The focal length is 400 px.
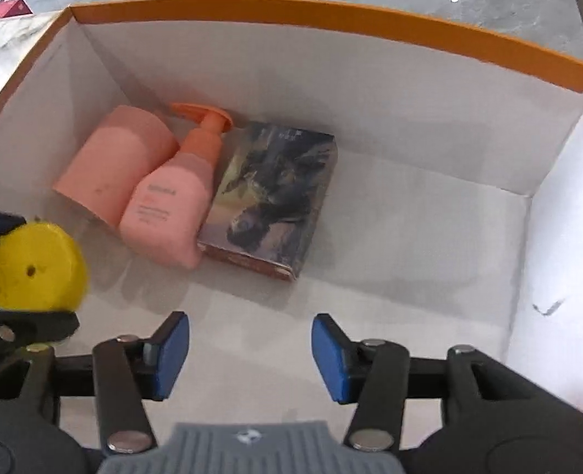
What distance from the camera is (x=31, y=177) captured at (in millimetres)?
211

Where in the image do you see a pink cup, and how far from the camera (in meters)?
[113, 168], 0.217 meters

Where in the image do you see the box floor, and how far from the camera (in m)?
(424, 239), 0.227 m

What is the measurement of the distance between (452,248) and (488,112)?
0.08m

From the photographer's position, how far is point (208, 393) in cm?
21.0

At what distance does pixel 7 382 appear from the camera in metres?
0.07

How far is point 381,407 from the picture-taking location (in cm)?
7.0

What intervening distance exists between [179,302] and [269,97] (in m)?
0.13

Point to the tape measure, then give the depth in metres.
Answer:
[36,267], 0.159 metres

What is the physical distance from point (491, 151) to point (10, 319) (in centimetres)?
24.1

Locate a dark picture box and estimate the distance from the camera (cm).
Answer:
[273,195], 22.5 cm

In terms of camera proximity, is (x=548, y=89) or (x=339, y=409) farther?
(x=339, y=409)

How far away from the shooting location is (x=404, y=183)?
9.49 inches

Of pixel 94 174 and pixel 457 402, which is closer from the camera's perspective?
pixel 457 402

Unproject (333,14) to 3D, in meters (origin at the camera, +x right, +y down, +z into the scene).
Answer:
(0.020, -0.095, 0.160)

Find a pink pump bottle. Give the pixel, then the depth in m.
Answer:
(174,198), 0.215 m

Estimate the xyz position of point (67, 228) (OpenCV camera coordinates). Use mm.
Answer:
(-151, -5, 251)

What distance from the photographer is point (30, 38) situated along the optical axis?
39.0cm

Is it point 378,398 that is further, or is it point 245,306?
point 245,306

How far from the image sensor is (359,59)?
17.9 centimetres

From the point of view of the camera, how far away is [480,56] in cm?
15.0

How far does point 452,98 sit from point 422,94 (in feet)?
0.05
